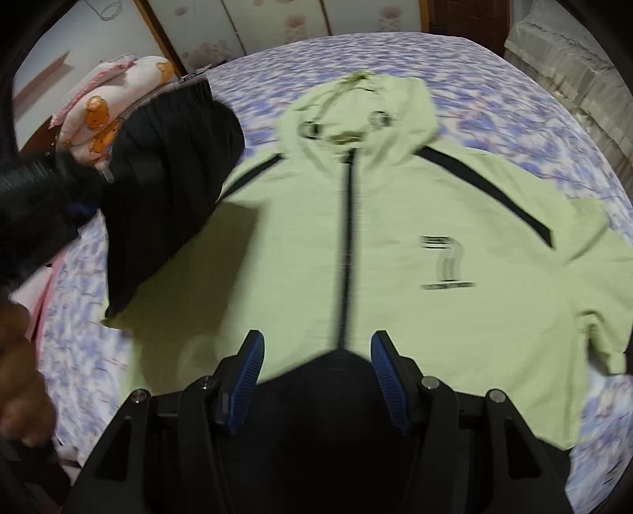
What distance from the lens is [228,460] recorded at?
170 mm

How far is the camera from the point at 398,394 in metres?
0.072

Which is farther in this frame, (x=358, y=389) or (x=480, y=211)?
(x=480, y=211)

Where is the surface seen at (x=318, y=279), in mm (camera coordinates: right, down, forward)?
(1, 7, 231)

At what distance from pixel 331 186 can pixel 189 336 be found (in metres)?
0.237

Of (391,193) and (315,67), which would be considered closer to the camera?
(391,193)

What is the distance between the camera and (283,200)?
0.278 m

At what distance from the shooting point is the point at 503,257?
0.193 metres

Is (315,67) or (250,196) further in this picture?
(315,67)

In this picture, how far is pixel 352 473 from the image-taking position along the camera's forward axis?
0.148 m

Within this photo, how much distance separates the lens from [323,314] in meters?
0.216

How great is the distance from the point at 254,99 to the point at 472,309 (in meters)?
0.639

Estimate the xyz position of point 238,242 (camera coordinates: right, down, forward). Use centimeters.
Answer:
(-9.1, -3.4, 26.7)

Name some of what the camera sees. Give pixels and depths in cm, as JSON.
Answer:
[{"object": "light green hooded jacket", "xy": [396, 238], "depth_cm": 23.3}]

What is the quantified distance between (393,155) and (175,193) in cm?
25.4

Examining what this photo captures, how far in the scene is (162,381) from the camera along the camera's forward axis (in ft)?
0.711

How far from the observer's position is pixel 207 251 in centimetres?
27.1

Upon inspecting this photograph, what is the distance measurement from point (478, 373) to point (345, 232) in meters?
0.188
